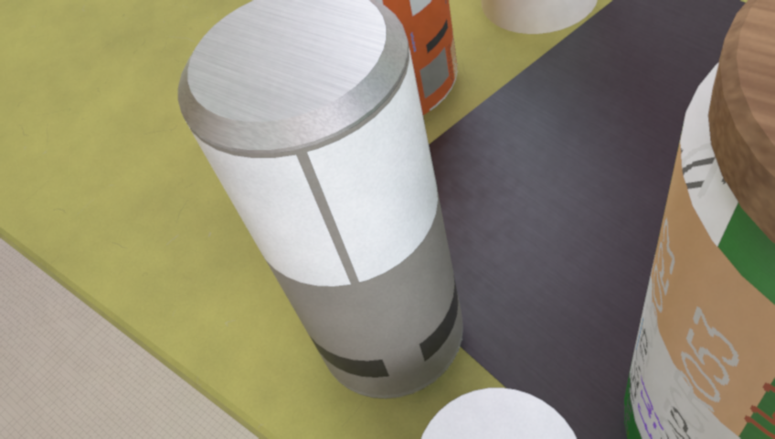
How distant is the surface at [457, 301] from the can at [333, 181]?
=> 9.7 cm.
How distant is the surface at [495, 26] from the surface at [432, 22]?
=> 7.9 cm.
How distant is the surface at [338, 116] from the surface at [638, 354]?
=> 10.5 cm.
